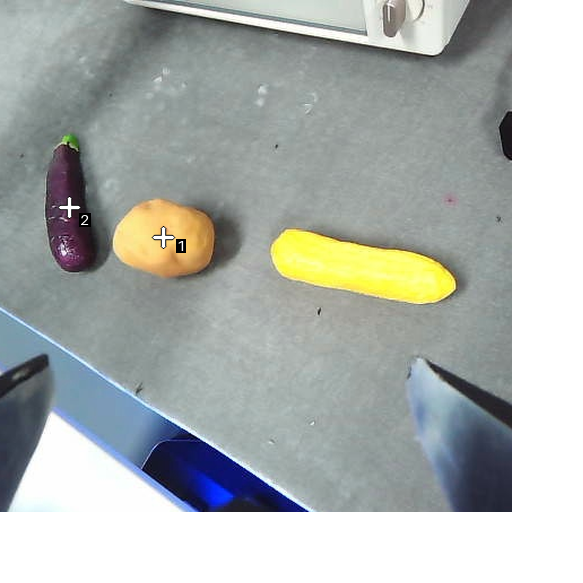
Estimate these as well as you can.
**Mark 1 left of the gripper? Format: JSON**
{"answer": true}

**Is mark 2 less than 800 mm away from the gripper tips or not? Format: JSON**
{"answer": true}

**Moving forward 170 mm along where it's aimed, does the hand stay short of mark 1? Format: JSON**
{"answer": true}

